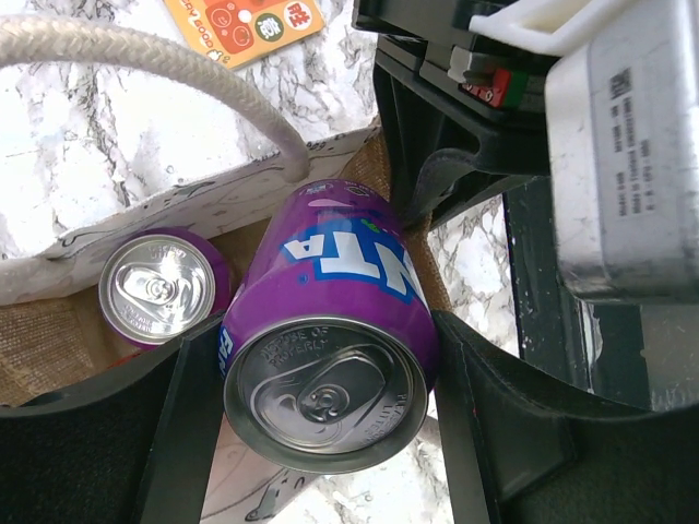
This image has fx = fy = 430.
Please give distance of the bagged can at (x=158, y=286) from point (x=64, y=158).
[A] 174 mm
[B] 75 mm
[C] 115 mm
A
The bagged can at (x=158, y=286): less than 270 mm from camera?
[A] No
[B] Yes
B
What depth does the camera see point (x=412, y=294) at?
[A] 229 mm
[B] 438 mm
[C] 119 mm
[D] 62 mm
C
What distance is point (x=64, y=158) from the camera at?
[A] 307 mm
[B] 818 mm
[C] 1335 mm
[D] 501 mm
A
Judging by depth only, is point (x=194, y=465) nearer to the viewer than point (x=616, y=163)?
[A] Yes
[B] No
B
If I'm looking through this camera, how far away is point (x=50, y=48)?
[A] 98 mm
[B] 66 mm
A
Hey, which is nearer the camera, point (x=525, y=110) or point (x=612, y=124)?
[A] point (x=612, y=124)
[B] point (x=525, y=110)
A
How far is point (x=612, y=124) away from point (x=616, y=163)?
6 mm
